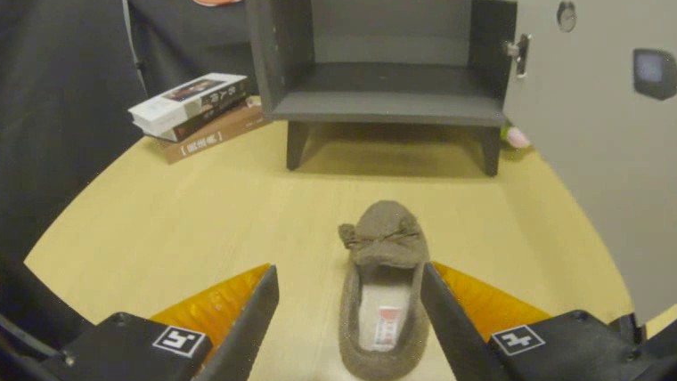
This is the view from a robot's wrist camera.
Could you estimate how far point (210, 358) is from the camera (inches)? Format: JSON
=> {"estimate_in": 2.8}
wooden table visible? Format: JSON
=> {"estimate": true}
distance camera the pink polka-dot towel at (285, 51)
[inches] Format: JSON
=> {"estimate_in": null}
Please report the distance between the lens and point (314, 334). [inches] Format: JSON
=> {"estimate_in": 10.0}
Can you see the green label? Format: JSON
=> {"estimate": false}
